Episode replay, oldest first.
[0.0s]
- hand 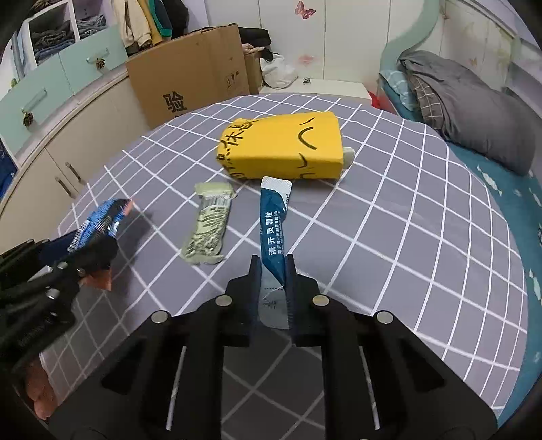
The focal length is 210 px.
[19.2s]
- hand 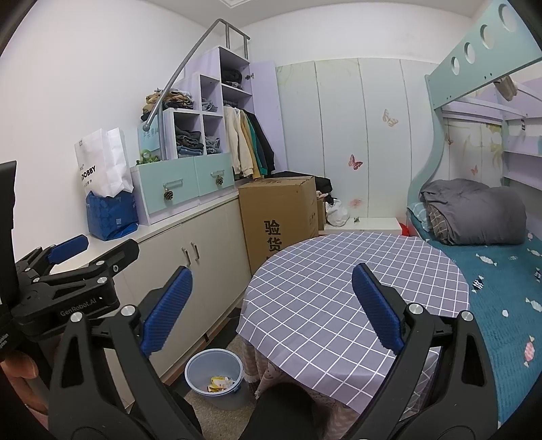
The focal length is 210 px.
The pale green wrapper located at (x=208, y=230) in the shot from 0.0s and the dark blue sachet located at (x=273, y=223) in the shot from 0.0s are 4.7cm apart.
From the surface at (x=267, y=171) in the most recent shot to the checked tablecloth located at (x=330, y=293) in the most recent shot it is 125.3cm.
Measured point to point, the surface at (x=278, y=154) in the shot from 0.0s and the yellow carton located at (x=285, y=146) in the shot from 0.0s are 0.8cm apart.
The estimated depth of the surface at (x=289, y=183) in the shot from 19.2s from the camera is 125.5cm.
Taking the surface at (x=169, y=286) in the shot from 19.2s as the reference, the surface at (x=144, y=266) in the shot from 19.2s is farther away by 64.4cm.
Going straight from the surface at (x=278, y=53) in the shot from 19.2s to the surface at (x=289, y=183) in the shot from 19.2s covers 142.6cm.
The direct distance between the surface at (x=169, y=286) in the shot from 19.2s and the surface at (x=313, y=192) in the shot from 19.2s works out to 139.1cm.
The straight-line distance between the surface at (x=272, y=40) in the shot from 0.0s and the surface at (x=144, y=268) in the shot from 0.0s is 143.4cm.
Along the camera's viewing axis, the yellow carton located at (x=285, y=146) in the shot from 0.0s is 13.5cm out.
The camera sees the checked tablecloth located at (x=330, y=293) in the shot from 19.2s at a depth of 42.6cm.
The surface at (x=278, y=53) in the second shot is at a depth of 164.3cm.
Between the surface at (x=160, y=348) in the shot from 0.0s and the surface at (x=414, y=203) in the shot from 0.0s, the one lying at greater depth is the surface at (x=414, y=203) in the shot from 0.0s.
